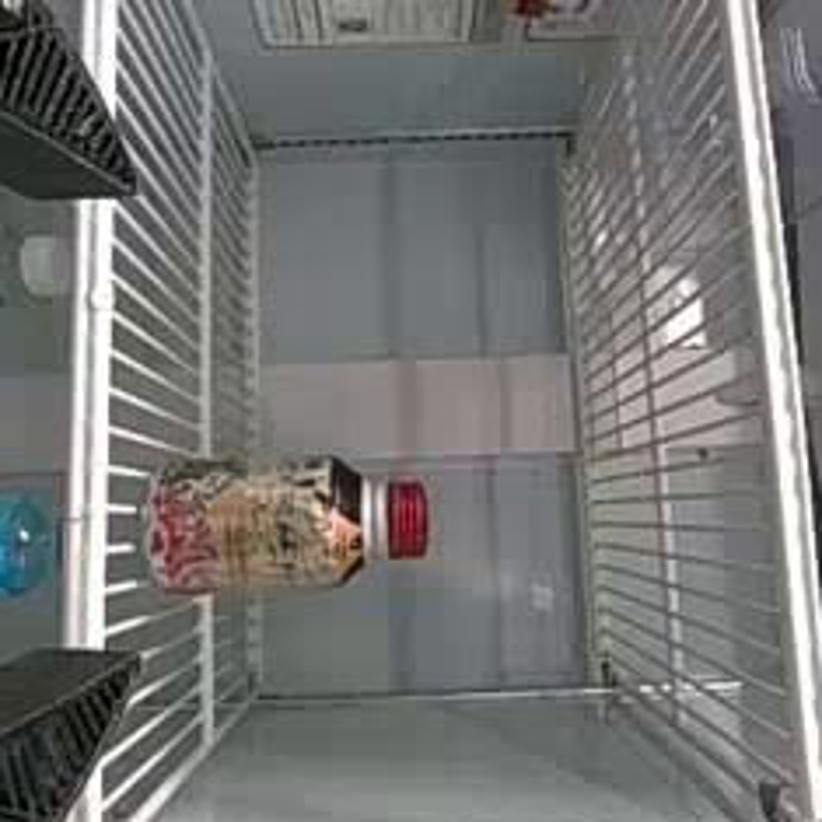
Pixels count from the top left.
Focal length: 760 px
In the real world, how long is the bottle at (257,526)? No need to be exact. About 130 millimeters.
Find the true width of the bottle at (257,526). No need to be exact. Looks like 55 millimeters.
